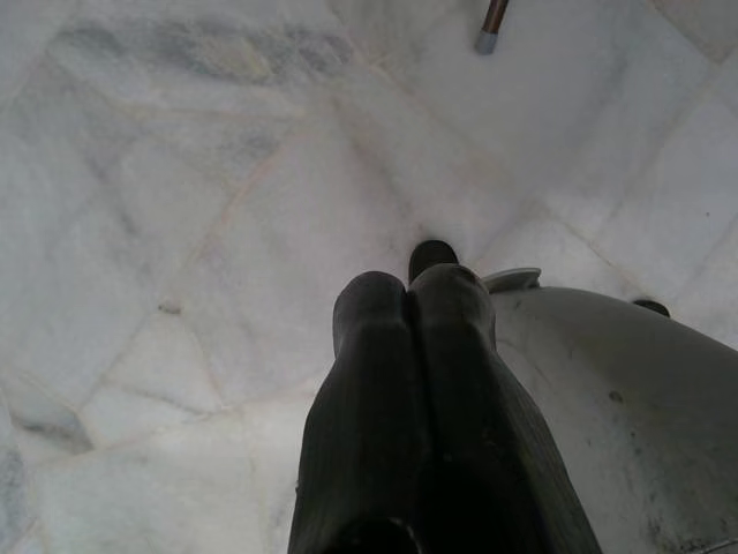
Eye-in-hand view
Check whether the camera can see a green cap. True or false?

False.

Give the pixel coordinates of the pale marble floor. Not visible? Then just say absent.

(173, 231)

